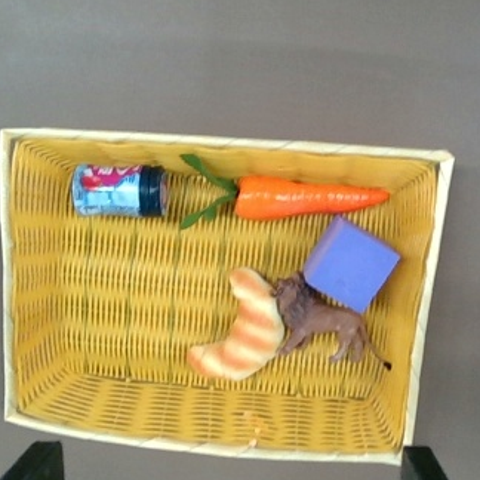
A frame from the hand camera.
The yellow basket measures 14.9 inches across.
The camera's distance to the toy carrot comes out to 20.4 inches.
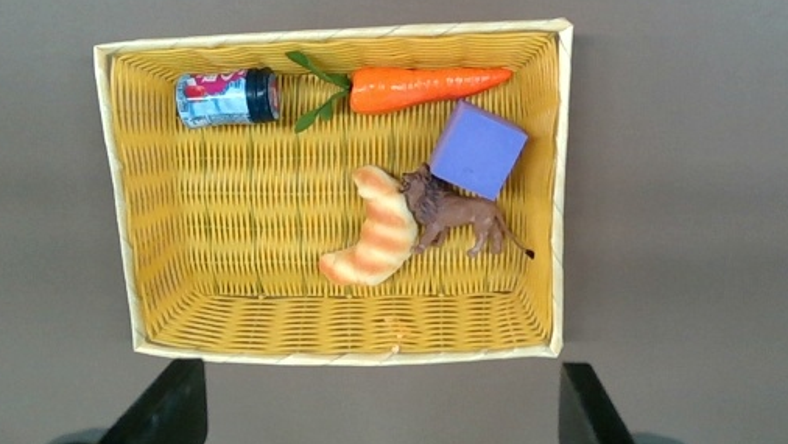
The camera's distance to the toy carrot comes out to 20.3 inches.
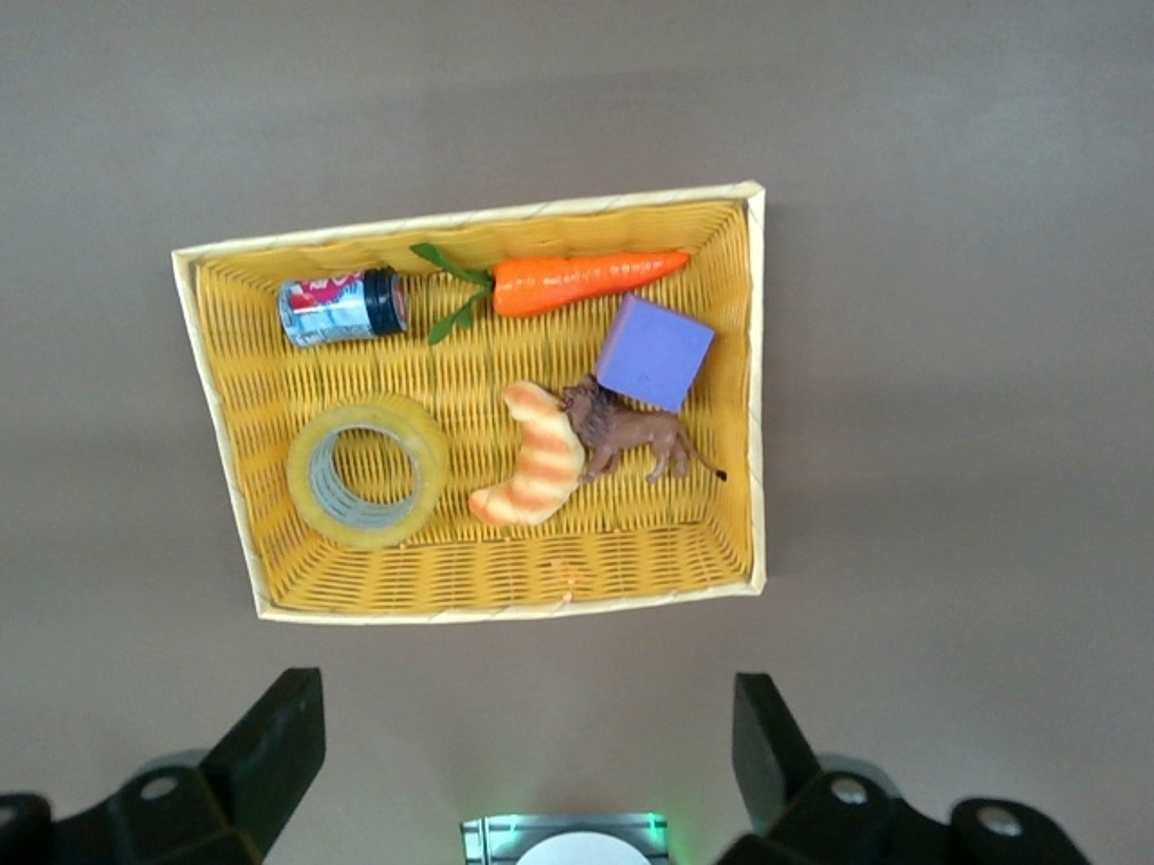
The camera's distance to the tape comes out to 20.6 inches.
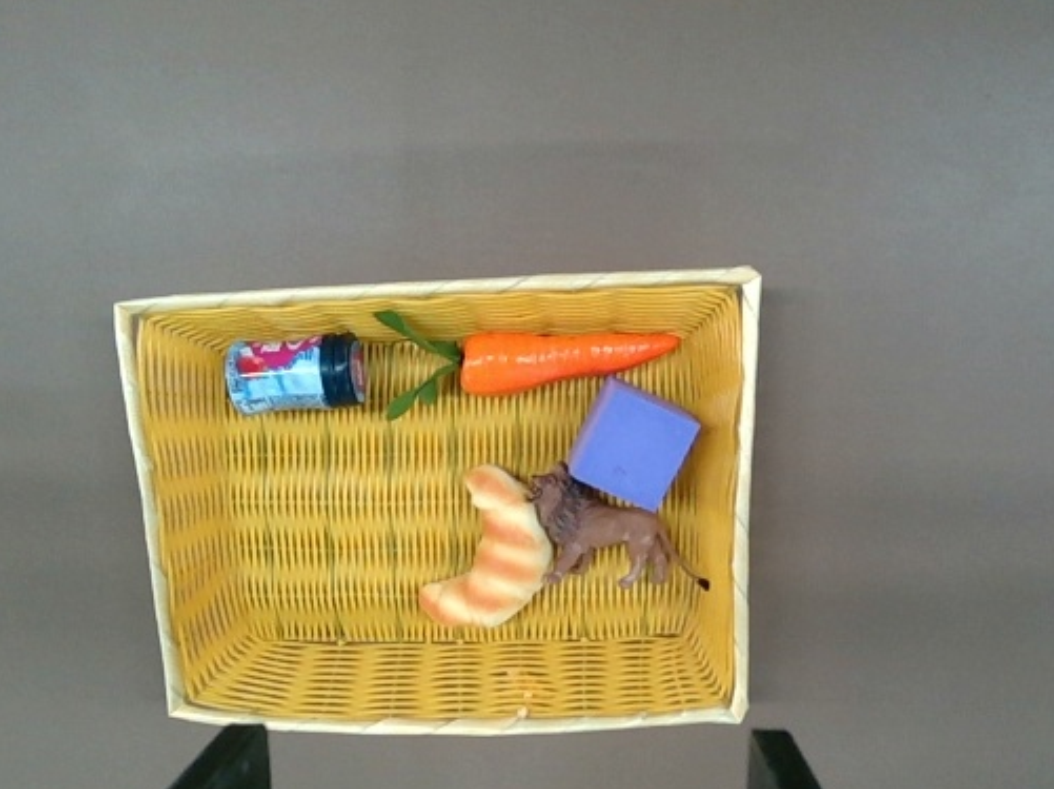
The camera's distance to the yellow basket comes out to 22.6 inches.
